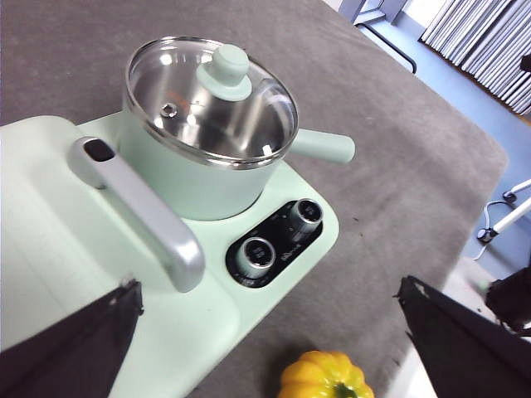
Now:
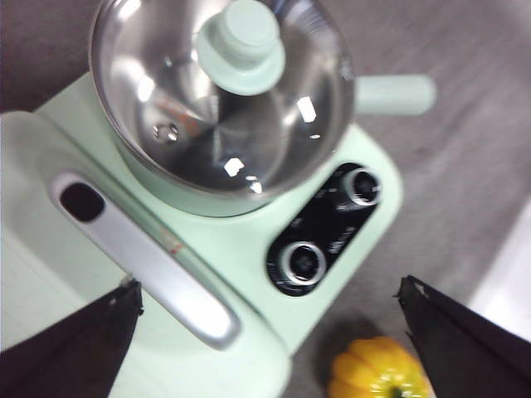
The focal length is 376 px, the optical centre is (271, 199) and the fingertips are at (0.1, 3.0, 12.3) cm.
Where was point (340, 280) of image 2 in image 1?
[289, 284]
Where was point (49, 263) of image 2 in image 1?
[61, 216]
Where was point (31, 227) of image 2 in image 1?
[45, 182]
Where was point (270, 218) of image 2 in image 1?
[232, 226]
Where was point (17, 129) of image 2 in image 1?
[53, 124]
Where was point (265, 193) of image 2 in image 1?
[231, 158]
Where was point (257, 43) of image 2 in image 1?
[237, 62]
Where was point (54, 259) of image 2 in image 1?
[65, 215]
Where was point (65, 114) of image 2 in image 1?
[91, 130]
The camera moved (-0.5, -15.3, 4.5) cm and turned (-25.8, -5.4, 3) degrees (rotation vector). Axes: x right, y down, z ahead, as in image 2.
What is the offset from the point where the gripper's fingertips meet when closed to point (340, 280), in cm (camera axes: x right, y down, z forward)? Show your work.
Match in image 1: (289, 284)
Lens distortion: small
Corrected for the turn = (289, 284) rotated by (25.8, 5.4, -3) degrees = (325, 110)
Disparity in y = 110 - 280 = -170 px
Pixels from centre = 110 - 199 = -89 px
Depth = (focal length * move down - pixels from centre * move ahead) / disparity = (376 * (-15.3) - (-89) * 4.5) / (-170) = (-5752.8 - (-400.5)) / (-170) = -5352.3 / (-170) = 31.5 cm
Right of the camera = (x - centre x) * depth / focal length = (340 - 271) * 31.5 / 376 = 5.8 cm
Down from the camera = (y - centre y) * depth / focal length = (280 - 199) * 31.5 / 376 = 6.8 cm
From the fingertips = (right, down, depth) - fingertips = (5.8, 6.8, 31.5) - (0.1, 3.0, 12.3) = (5.7, 3.8, 19.2) cm
If I closed now, would that point be between the fingertips? no
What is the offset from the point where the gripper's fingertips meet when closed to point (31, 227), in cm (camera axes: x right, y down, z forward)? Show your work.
Match in image 1: (45, 182)
Lens distortion: small
Corrected for the turn = (45, 182) rotated by (25.8, 5.4, -3) degrees = (62, 15)
Disparity in y = 15 - 227 = -212 px
Pixels from centre = 15 - 199 = -184 px
Depth = (focal length * move down - pixels from centre * move ahead) / disparity = (376 * (-15.3) - (-184) * 4.5) / (-212) = (-5752.8 - (-828)) / (-212) = -4924.8 / (-212) = 23.2 cm
Right of the camera = (x - centre x) * depth / focal length = (31 - 271) * 23.2 / 376 = -14.8 cm
Down from the camera = (y - centre y) * depth / focal length = (227 - 199) * 23.2 / 376 = 1.7 cm
From the fingertips = (right, down, depth) - fingertips = (-14.8, 1.7, 23.2) - (0.1, 3.0, 12.3) = (-14.9, -1.3, 10.9) cm
If I closed now, would that point be between the fingertips? no
